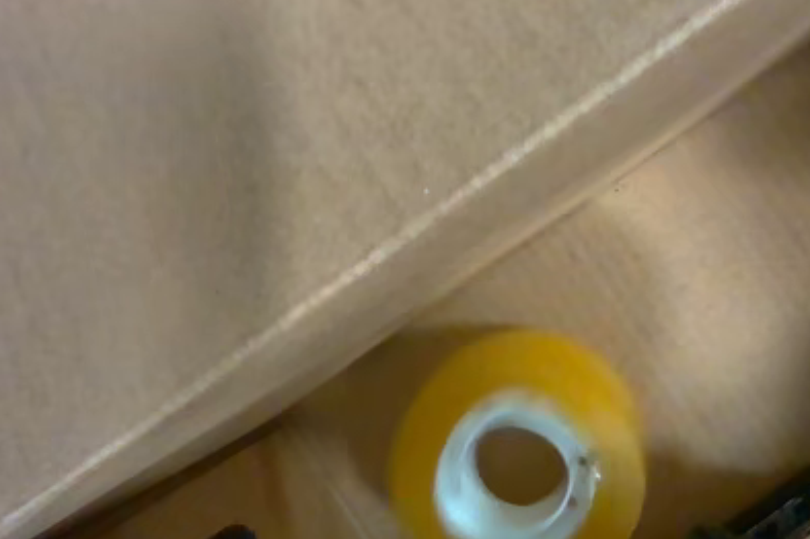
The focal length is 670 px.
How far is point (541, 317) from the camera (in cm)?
15.9
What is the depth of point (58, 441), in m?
0.07
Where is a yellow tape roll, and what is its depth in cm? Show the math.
Pixel: (523, 381)
Edges: (409, 407), (635, 521)
Span in the image = √((635 - 409)² + (521 - 407)²) = 253 px
True span ≈ 6.0 cm
Distance = focal length × true span / span in the image = 670 × 6.0 / 253 = 15.9 cm
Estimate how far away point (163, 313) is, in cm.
6.4
